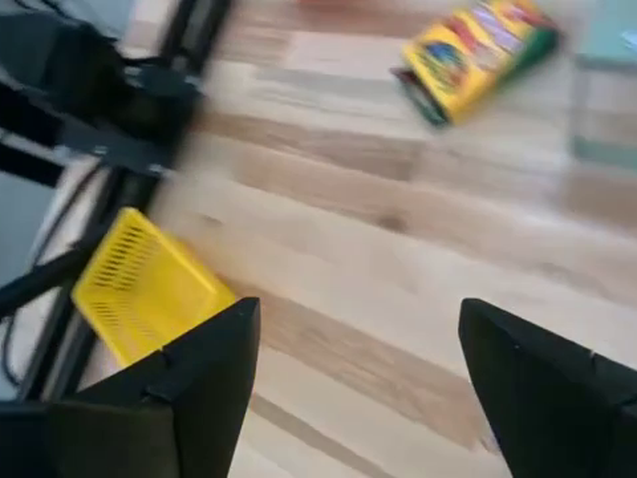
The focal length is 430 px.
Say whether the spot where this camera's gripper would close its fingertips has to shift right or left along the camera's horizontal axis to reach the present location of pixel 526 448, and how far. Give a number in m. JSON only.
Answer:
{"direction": "right", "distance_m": 0.027}

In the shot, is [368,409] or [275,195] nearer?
[368,409]

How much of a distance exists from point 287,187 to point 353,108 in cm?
9.9

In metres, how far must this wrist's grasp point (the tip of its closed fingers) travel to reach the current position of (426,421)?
0.254

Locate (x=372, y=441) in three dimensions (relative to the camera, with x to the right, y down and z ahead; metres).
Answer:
(0.042, 0.159, 0.337)

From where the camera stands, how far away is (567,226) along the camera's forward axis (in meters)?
0.308

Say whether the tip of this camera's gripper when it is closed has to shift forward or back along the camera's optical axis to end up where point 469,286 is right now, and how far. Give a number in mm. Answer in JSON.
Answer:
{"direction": "forward", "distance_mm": 220}

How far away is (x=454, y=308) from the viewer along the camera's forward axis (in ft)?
1.085

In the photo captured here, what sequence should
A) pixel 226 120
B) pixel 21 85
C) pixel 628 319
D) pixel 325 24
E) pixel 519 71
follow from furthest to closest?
pixel 226 120
pixel 325 24
pixel 21 85
pixel 519 71
pixel 628 319

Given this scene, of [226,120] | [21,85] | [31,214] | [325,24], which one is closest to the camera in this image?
[21,85]

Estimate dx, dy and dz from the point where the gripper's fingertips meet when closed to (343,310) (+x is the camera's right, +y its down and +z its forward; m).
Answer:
(0.010, 0.042, 0.263)

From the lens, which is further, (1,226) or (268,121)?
(1,226)

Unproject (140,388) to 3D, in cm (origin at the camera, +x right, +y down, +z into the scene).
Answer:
(-2.5, 2.1, 6.1)

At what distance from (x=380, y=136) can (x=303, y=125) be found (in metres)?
0.085

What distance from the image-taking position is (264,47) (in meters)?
0.478

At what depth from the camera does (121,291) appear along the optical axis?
47.1cm

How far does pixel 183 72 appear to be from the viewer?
0.493 m

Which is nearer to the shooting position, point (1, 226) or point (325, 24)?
point (325, 24)

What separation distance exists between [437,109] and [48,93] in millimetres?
337

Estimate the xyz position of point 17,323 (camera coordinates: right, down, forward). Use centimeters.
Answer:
(-39.1, 11.0, 55.6)

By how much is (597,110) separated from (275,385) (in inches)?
13.40

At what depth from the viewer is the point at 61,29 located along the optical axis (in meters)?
0.371

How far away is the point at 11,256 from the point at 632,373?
8.125 feet

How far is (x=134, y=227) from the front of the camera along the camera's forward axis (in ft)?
1.458

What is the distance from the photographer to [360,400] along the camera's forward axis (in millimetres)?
348

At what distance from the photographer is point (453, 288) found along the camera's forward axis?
1.097ft

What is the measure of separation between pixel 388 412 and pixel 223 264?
0.701 feet
